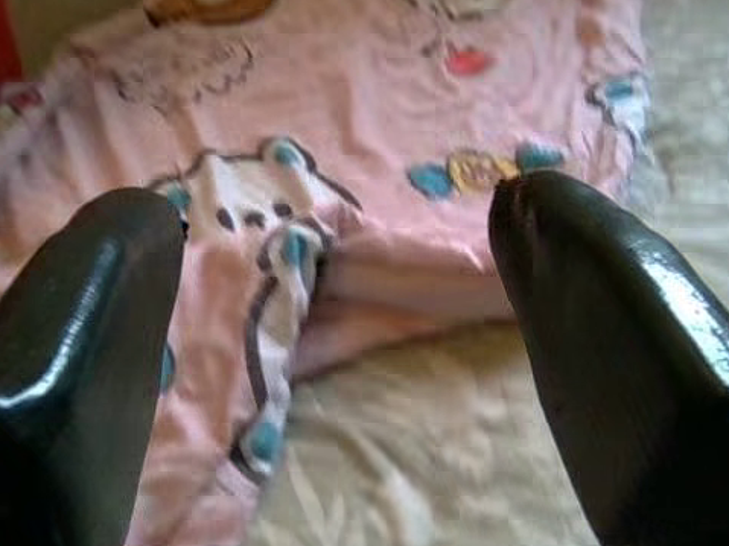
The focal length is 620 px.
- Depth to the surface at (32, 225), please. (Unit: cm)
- Depth: 49.9 cm.
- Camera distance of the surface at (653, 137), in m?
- Somewhere near 0.689 m.
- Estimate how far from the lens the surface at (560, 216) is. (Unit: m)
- It's about 0.078 m away.
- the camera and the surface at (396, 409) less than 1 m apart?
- yes
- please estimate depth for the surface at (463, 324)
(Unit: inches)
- I'd say 19.2 in.
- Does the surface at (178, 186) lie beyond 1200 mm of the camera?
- no
